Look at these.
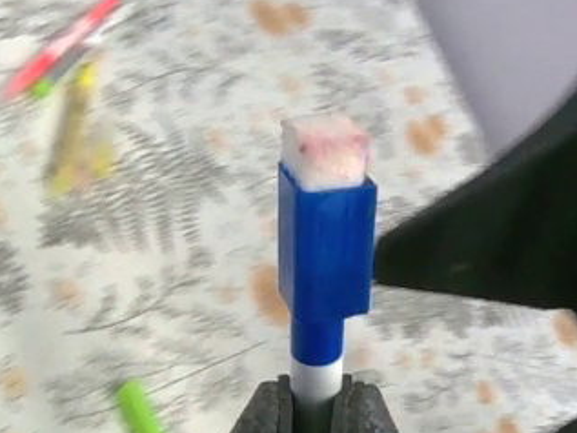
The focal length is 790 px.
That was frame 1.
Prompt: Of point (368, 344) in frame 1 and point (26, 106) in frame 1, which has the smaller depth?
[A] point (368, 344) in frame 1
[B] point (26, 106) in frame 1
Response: [B]

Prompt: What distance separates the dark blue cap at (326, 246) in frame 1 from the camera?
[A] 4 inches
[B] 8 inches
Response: [A]

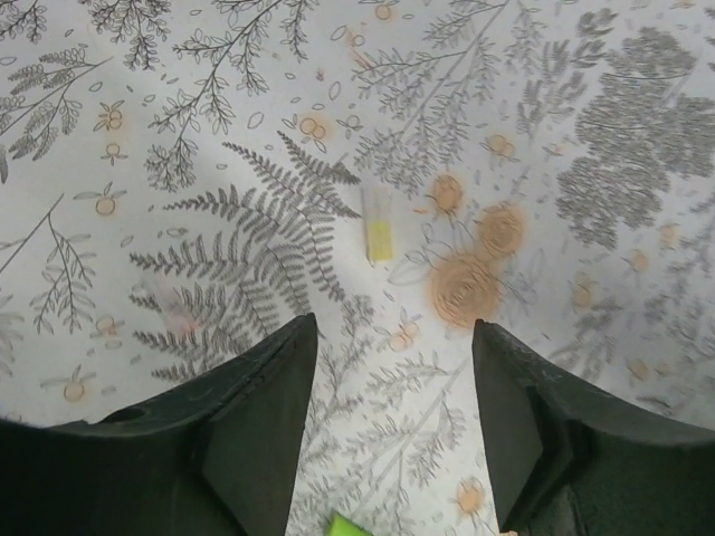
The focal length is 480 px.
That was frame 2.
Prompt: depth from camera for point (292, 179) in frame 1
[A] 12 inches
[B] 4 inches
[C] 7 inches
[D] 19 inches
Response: [B]

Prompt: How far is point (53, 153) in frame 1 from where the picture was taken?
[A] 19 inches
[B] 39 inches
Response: [A]

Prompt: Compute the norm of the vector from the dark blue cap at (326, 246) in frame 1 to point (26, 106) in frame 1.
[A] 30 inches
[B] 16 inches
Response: [B]

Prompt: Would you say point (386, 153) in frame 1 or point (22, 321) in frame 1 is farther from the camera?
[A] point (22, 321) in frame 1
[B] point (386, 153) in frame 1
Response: [B]

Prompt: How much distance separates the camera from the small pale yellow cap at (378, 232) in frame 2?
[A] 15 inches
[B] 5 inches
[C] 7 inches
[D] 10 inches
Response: [D]

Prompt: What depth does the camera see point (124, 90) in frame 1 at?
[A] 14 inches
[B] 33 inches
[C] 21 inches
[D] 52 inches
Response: [C]

